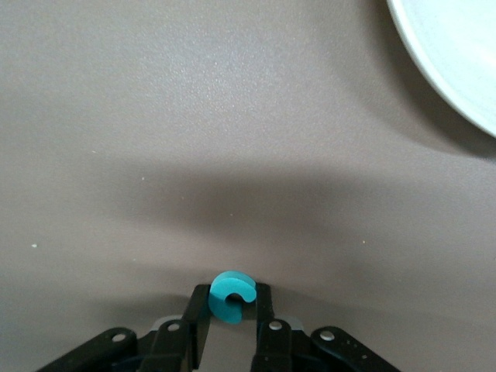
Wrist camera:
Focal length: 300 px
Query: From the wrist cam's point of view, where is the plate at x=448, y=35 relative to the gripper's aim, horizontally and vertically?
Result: 9.8 cm to the right and 13.3 cm up
